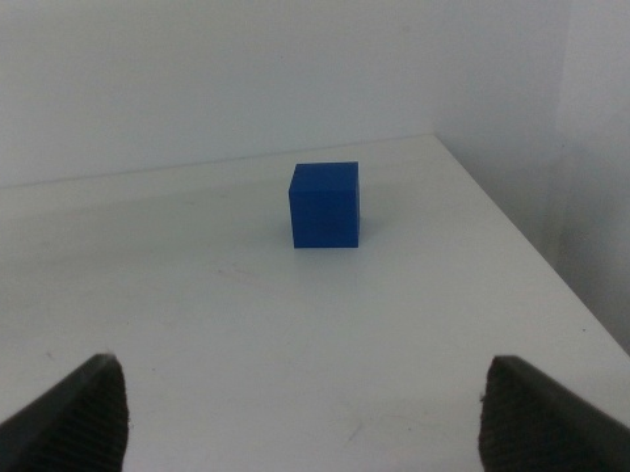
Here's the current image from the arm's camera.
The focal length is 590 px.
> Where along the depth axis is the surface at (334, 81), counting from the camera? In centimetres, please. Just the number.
61.0
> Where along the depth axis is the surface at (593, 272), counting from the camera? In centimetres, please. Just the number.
63.5
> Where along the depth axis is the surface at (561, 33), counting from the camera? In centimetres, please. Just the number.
61.7
